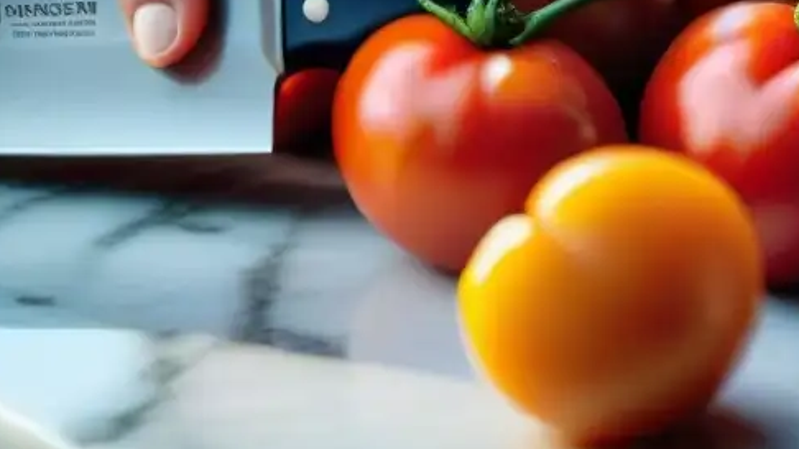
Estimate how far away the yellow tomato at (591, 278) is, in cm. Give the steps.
Opposite edges: (456, 292), (764, 292)
Physical size ~ 8.6 cm
Size in the image = 764 - 456 = 308 px
Focal length ~ 2430 px
Distance = focal length * physical size / size in the image = 2430 * 8.6 / 308 = 67.9 cm
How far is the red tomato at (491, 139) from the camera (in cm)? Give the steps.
Opposite edges: (361, 213), (570, 47)
Physical size ~ 8.6 cm
Size in the image = sqrt((570 - 361)**2 + (213 - 47)**2) = 267 px
Distance = focal length * physical size / size in the image = 2430 * 8.6 / 267 = 78.3 cm
